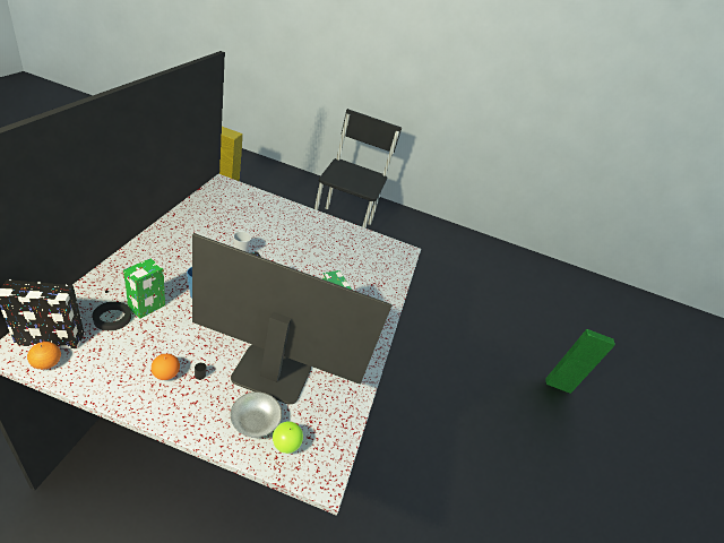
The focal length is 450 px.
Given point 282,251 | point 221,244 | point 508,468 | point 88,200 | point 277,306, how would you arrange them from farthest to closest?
point 508,468 > point 282,251 > point 88,200 > point 277,306 > point 221,244

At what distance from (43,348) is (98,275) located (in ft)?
1.289

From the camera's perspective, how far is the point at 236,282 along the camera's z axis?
4.012 feet

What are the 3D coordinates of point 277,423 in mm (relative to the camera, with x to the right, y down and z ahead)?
(-239, 432, 1269)

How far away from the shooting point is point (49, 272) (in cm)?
138.4

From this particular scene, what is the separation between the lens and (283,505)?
1.904 meters

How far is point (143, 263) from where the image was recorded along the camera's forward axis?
1.423 metres

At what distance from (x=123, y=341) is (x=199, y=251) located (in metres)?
0.456

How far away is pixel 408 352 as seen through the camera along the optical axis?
8.985 ft

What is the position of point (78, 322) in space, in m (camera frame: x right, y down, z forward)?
(-0.837, 0.152, 1.319)

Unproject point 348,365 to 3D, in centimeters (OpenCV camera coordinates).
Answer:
(-3.8, 27.7, 131.1)

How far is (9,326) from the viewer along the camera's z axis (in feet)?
4.076

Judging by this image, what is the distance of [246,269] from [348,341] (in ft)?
1.124

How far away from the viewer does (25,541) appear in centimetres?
160.3

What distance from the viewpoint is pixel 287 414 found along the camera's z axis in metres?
1.336

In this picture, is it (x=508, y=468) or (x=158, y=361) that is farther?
(x=508, y=468)

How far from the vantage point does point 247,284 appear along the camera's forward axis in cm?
121.8

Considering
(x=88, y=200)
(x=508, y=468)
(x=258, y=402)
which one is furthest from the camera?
(x=508, y=468)

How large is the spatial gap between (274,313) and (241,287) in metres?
0.115

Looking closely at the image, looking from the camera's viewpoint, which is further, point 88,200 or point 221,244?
point 88,200

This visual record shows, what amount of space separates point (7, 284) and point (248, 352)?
676 millimetres

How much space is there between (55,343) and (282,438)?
2.389ft
